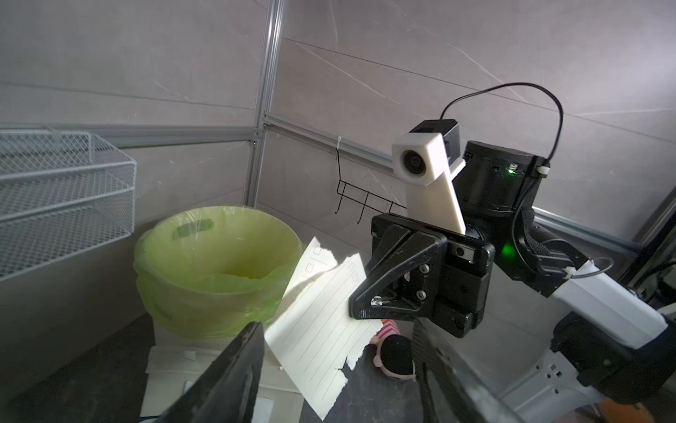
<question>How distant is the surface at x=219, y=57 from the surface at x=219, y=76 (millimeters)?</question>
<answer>Roughly 40 millimeters.</answer>
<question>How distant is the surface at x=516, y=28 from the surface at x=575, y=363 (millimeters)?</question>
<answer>Roughly 606 millimeters.</answer>
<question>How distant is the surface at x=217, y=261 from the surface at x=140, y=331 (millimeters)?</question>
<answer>Roughly 240 millimeters.</answer>
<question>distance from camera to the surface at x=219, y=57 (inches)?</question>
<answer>Roughly 22.8 inches.</answer>
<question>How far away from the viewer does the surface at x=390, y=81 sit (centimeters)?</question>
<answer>Roughly 63.2 centimeters.</answer>
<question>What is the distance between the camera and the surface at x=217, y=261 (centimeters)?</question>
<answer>Roughly 53.9 centimeters.</answer>
